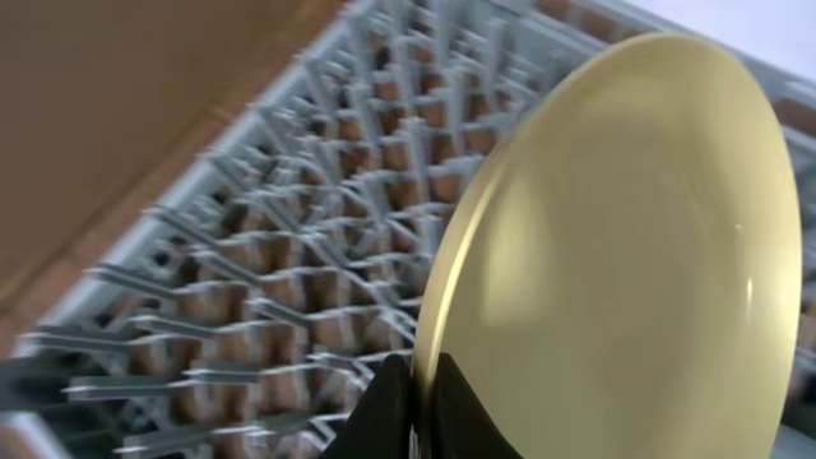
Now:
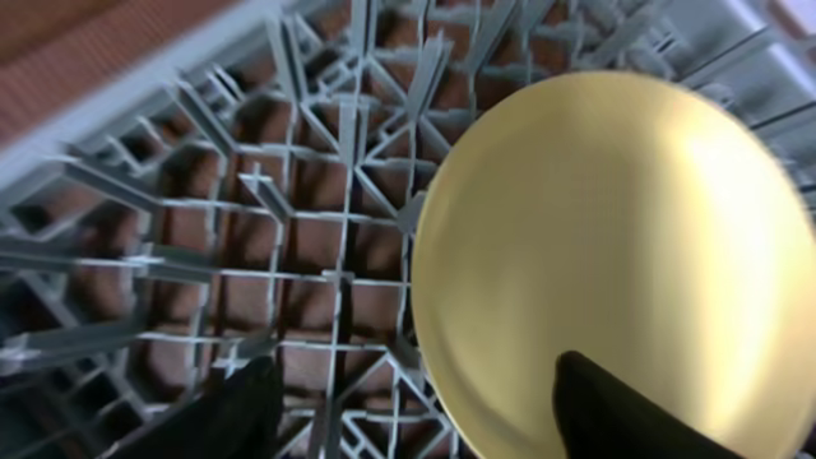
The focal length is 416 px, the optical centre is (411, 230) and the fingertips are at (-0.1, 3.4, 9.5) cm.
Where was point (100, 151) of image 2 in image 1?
[134, 268]
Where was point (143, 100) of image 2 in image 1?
[155, 230]
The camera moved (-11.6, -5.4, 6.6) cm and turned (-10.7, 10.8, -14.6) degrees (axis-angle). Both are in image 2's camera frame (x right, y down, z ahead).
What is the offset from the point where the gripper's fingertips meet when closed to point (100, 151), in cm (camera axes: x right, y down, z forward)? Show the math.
Match in image 1: (134, 268)
Lens distortion: small
Without the rotation = (134, 268) rotated by (10.7, -10.8, 14.6) degrees = (7, 95)
Disparity in x = 7 - 100 = -93 px
Pixels from centre = 7 - 411 = -404 px
Depth = (focal length × move right - pixels from centre × move ahead) / disparity = (416 × (-11.6) - (-404) × 6.6) / (-93) = (-4825.6 - (-2666.4)) / (-93) = -2159.2 / (-93) = 23.2 cm
Right of the camera ≈ -17.7 cm
Down from the camera ≈ -4.5 cm
Offset = (right, down, depth) - fingertips = (-17.7, -4.5, 23.2) - (-0.1, 3.4, 9.5) = (-17.6, -7.9, 13.7) cm
Would closing now pinch that exact spot? no
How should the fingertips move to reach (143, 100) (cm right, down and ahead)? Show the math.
Match in image 1: (155, 230)
Lens distortion: small
Without the rotation = (155, 230) rotated by (10.7, -10.8, 14.6) degrees = (41, 57)
Disparity in x = 41 - 143 = -102 px
Pixels from centre = 41 - 411 = -370 px
Depth = (focal length × move right - pixels from centre × move ahead) / disparity = (416 × (-11.6) - (-370) × 6.6) / (-102) = (-4825.6 - (-2442)) / (-102) = -2383.6 / (-102) = 23.4 cm
Right of the camera ≈ -15.3 cm
Down from the camera ≈ -7.4 cm
Offset = (right, down, depth) - fingertips = (-15.3, -7.4, 23.4) - (-0.1, 3.4, 9.5) = (-15.2, -10.8, 13.9) cm
Would closing now pinch that exact spot? no
